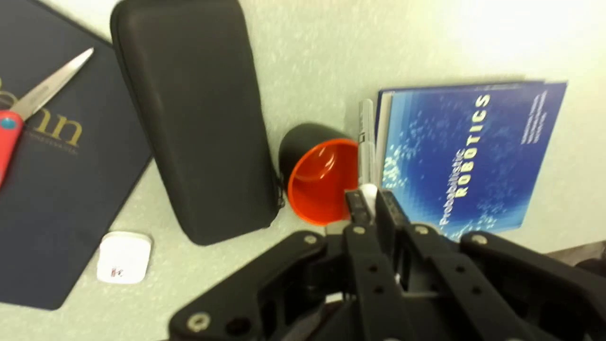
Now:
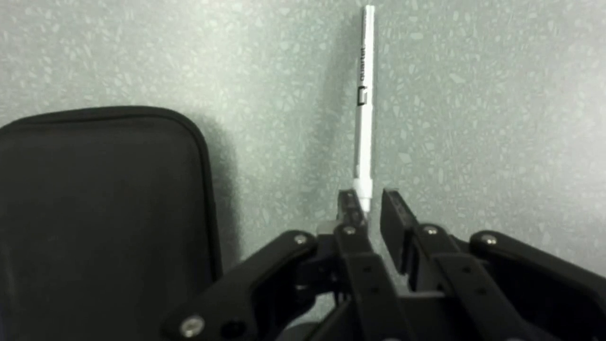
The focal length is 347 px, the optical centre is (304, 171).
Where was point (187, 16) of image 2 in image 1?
out of view
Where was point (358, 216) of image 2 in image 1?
on the gripper
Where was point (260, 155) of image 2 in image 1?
[266, 23]
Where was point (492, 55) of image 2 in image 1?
out of view
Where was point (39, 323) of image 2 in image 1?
[177, 127]
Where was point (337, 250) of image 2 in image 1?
on the gripper
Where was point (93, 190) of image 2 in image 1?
[194, 48]
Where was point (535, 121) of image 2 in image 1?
out of view
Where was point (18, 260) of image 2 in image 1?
[160, 93]
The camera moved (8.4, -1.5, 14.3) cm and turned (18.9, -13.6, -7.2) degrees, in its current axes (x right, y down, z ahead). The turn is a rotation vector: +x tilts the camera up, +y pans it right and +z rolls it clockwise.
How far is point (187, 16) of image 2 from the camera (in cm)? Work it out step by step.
In image 1: out of view, so can't triangulate
Depth by eye ≈ 20.4 cm
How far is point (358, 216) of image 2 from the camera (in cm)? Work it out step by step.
In image 1: it moves with the camera, so can't triangulate
Depth by eye ≈ 14.1 cm
